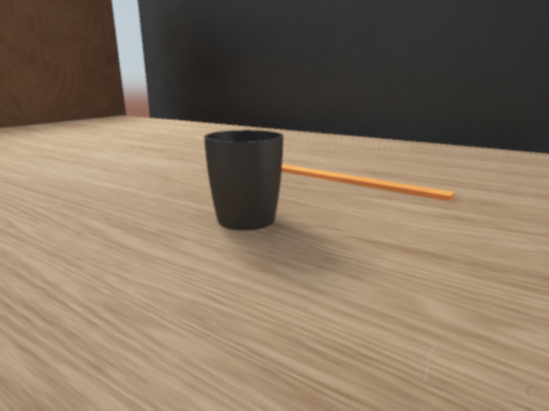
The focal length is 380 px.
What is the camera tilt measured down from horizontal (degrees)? 19°
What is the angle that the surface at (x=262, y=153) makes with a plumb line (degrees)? 2°
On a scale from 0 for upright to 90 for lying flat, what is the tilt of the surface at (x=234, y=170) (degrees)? 4°
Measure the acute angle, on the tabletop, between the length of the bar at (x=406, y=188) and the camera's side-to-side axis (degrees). 36°
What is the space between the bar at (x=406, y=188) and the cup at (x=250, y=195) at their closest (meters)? 0.109 m
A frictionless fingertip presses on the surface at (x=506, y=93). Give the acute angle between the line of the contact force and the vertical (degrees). 90°
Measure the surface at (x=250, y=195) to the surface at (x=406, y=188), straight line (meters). 0.160 m
